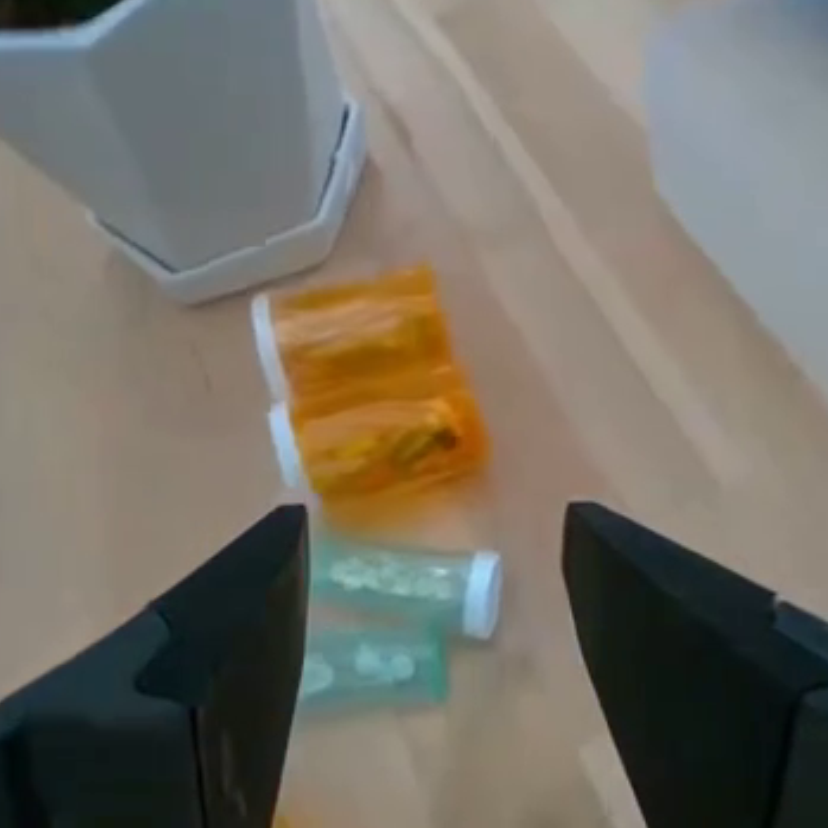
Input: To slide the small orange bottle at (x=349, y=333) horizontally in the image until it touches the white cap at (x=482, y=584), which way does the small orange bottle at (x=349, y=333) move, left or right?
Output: Right
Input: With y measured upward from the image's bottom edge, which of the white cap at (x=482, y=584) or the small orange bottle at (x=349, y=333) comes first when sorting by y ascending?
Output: The white cap
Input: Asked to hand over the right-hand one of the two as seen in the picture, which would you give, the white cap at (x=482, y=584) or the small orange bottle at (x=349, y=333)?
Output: The white cap
